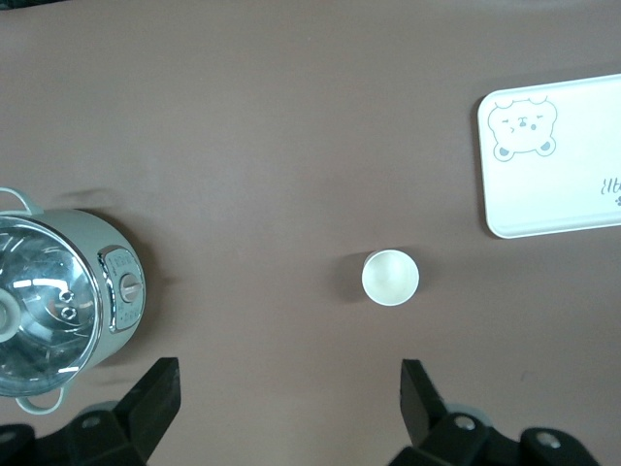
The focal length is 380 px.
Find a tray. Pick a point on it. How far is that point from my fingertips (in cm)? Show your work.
Where the fingertips would meet: pixel (290, 379), depth ≈ 16.4 cm
Tray: pixel (550, 136), depth ≈ 56.3 cm
Forward = object depth - fingertip depth = 56.3 - 16.4 = 39.9 cm
Right of the fingertips ≈ 36.8 cm
Down from the fingertips ≈ -21.5 cm
Total distance = sqrt(forward^2 + right^2 + down^2) = sqrt(39.9^2 + 36.8^2 + (-21.5)^2) = 58.4 cm
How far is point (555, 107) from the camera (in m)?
0.56
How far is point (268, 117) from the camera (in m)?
0.58
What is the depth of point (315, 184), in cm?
58.7
